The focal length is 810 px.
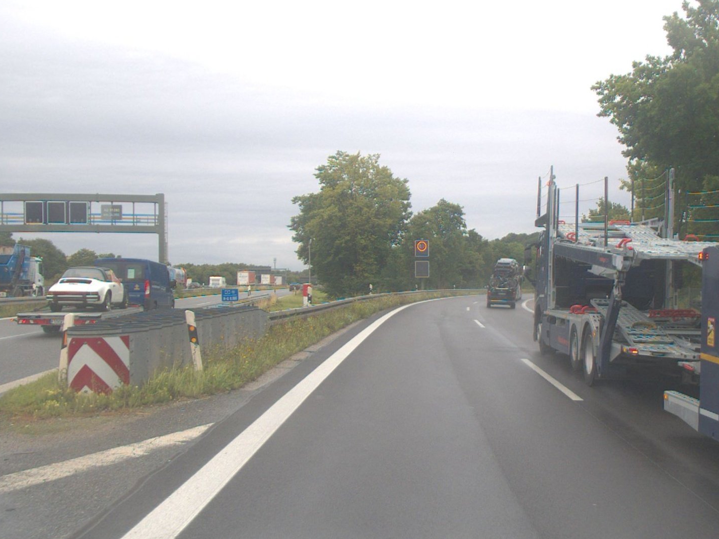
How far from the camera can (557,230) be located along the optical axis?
15696 millimetres

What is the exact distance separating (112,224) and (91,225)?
1.79 m

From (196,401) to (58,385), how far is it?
7.34 ft

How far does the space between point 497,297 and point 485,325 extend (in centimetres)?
2190

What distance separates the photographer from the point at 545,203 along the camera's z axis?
17857mm

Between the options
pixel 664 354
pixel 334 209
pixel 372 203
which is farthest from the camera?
pixel 372 203

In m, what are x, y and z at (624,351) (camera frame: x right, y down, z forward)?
(3.48, 1.02, 10.47)

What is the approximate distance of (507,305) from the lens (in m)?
52.7

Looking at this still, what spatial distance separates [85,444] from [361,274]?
4445 cm

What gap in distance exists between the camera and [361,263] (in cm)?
5240

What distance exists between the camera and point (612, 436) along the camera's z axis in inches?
324

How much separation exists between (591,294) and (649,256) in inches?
269

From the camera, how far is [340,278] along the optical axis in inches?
2451

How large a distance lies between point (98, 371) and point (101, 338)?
367 millimetres

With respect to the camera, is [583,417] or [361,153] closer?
[583,417]

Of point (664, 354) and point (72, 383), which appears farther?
point (72, 383)

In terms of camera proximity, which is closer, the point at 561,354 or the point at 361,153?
the point at 561,354

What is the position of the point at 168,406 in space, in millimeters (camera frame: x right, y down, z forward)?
(-2275, 1563, 9892)

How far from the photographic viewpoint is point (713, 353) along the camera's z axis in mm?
9235

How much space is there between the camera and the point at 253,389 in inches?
448

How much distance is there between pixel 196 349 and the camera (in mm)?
11682

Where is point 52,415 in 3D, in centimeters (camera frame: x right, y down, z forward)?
(-339, 155, 924)

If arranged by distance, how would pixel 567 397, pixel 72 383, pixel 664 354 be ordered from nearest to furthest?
pixel 664 354 → pixel 72 383 → pixel 567 397
